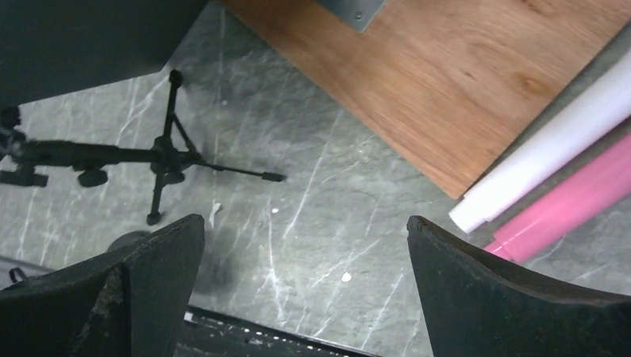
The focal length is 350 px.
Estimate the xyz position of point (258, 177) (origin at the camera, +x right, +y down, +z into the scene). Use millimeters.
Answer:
(-65, -1, 398)

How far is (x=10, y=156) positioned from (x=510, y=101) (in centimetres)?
39.1

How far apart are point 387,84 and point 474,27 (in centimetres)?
8.7

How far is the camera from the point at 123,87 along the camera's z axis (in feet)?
1.549

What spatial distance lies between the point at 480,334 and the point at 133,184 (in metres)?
0.484

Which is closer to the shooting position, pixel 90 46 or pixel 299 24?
pixel 90 46

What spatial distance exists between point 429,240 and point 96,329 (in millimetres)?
97

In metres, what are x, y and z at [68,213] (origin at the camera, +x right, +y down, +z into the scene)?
(-0.374, 0.054, 0.521)

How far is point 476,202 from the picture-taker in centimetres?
28.9

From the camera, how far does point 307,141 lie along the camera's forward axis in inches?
14.72

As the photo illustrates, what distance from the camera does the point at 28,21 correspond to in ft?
0.567

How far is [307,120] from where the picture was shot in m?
0.373

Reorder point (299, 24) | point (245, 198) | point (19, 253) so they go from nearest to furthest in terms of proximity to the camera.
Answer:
point (299, 24) → point (245, 198) → point (19, 253)

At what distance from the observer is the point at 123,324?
0.290ft

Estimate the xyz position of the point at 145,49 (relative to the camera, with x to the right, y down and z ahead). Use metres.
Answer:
(-0.168, -0.127, 0.339)

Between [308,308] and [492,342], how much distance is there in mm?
325

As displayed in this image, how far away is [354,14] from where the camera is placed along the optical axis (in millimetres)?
335

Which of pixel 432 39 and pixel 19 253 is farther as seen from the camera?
pixel 19 253

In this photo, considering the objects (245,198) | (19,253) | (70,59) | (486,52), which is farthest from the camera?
(19,253)

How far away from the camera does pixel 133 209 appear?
0.471 m

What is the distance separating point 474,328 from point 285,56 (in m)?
0.336

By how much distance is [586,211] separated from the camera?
0.263m

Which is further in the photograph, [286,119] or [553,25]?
[286,119]
